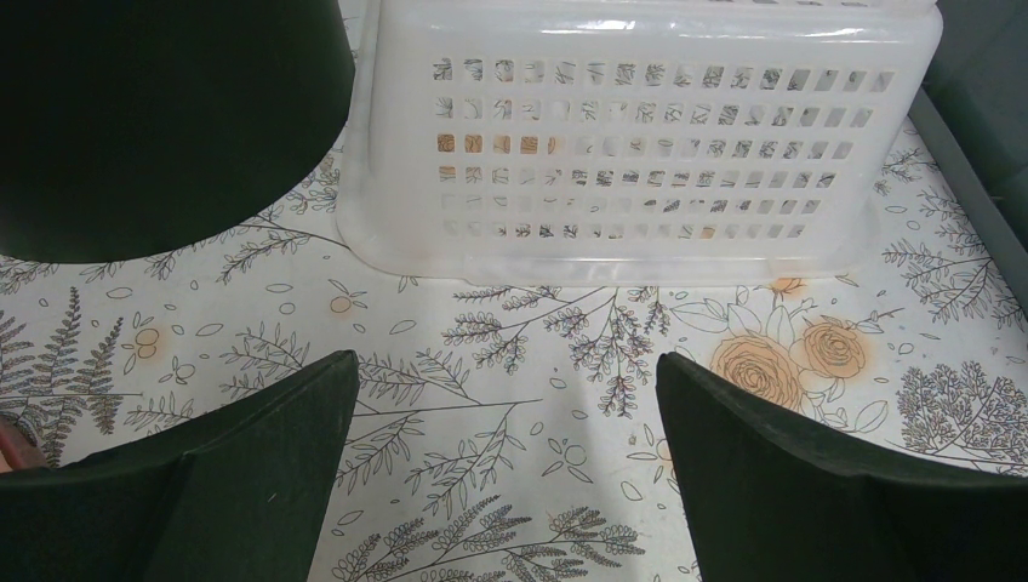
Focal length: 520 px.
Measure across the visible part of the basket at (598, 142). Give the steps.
Real size ≈ 24.3 cm
Edges: (347, 142), (891, 142)
Size in the image = 891 - 347 = 544 px
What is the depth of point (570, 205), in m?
0.216
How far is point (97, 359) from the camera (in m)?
0.207
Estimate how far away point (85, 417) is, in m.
0.196
